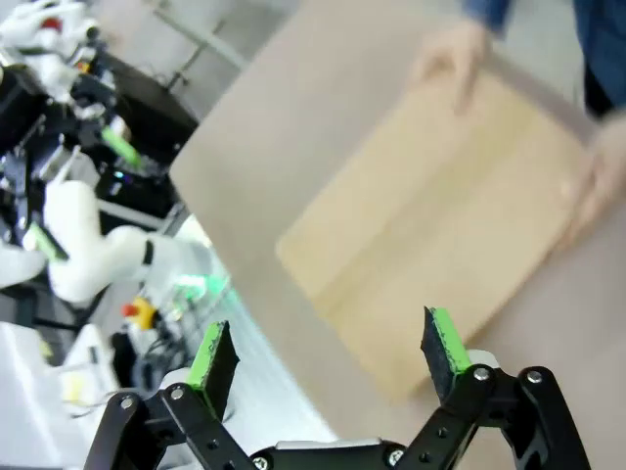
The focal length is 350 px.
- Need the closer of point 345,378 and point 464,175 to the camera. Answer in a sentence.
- Of point 345,378 and point 464,175, the camera is closer to point 464,175.
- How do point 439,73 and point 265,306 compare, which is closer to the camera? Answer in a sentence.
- In the depth comparison of point 439,73 and point 265,306, the closer one is point 439,73.
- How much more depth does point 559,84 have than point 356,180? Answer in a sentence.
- The front-to-back separation from point 356,180 back to point 559,84 is 69.6 cm.
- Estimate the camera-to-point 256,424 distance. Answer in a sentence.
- Relative to the camera, point 256,424 sits at a depth of 70.6 cm.
